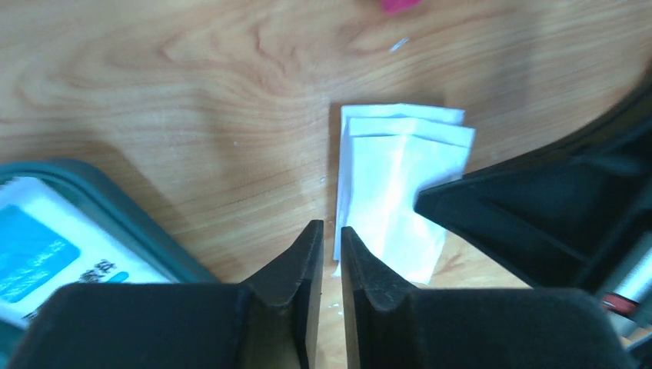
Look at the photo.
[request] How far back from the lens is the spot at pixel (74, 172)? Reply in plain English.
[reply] Measured from the camera, the spot at pixel (74, 172) is 4.8 inches away.
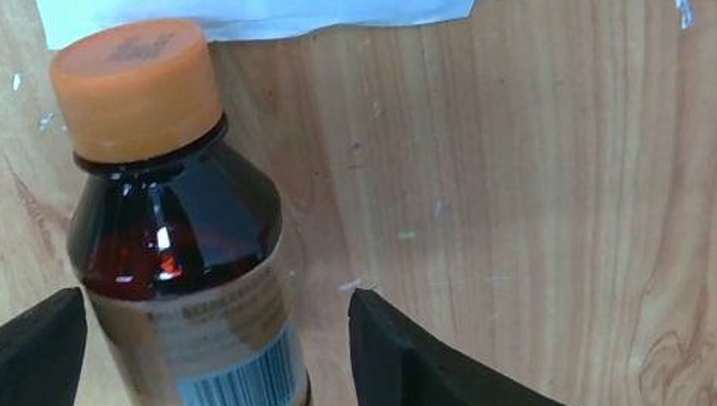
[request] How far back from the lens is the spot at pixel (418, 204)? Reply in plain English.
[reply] Measured from the camera, the spot at pixel (418, 204) is 6.5 inches away.
